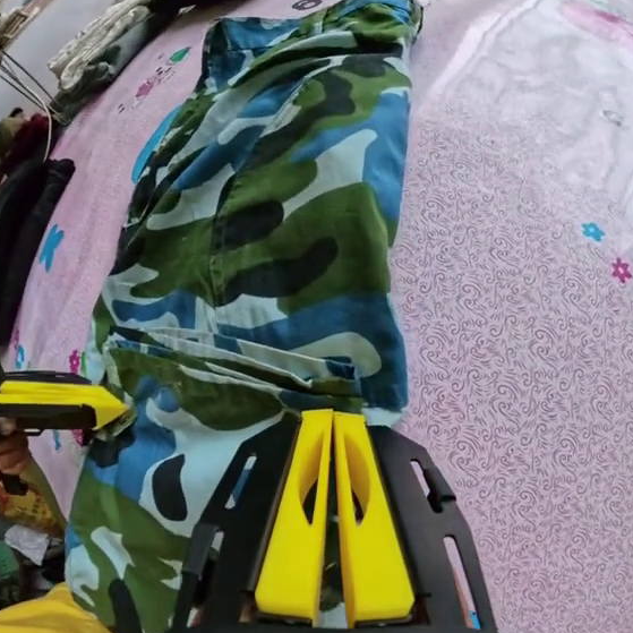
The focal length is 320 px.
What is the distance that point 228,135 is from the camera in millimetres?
219

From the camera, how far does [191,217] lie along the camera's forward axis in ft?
0.76

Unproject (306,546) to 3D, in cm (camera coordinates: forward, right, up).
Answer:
(5.8, -0.3, -5.0)

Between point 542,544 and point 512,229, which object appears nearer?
point 542,544

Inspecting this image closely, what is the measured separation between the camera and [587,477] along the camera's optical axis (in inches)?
4.87

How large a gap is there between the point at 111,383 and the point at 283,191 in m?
0.20

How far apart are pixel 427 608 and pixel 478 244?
0.19 metres

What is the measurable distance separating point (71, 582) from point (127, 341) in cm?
26.4

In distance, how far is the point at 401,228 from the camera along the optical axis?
0.659 feet

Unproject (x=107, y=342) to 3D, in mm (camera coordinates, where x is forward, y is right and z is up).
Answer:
(249, -184, -12)

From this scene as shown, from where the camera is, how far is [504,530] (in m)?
0.13

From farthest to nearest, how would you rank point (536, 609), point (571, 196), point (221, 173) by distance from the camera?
point (221, 173)
point (571, 196)
point (536, 609)

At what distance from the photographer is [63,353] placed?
0.34m

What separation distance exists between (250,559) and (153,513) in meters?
0.19

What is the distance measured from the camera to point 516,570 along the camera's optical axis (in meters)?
0.12

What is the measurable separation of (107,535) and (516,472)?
12.49 inches

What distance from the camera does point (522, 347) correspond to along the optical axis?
15.5cm

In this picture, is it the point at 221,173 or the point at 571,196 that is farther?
the point at 221,173

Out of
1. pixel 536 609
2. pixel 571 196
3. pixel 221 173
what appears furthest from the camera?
pixel 221 173

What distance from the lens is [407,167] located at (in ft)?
0.69

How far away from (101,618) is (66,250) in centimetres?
48.5

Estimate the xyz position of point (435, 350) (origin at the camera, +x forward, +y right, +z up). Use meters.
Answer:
(0.172, 0.067, -0.017)

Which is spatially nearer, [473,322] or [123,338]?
[473,322]
